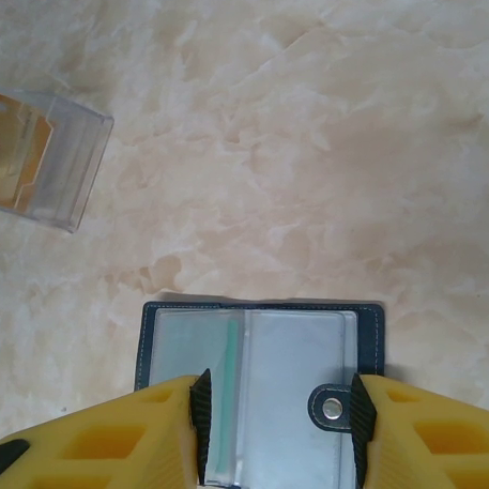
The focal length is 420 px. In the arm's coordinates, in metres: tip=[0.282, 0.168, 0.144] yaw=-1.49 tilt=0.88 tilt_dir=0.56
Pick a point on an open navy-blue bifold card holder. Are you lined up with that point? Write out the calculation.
Open navy-blue bifold card holder: at (288, 350)
Spot straight below the gripper: (410, 380)
Error right in the image ~ -0.062 m
Error up in the image ~ 0.016 m
Image right, in the arm's axes = (cos(yaw), sin(yaw)) = (cos(-1.49), sin(-1.49)) = (0.081, -0.997)
Image up, in the arm's axes = (-sin(yaw), cos(yaw)) = (0.997, 0.081)
Move = error right * image right + error up * image up = -0.062 * (0.081, -0.997) + 0.016 * (0.997, 0.081) = (0.011, 0.063) m
New position = tip + move = (0.282, 0.168) + (0.011, 0.063) = (0.293, 0.231) m
Distance to move = sqrt(0.011**2 + 0.063**2) = 0.064 m
Lined up (within 0.02 m)? 0.064 >= 0.02, so no
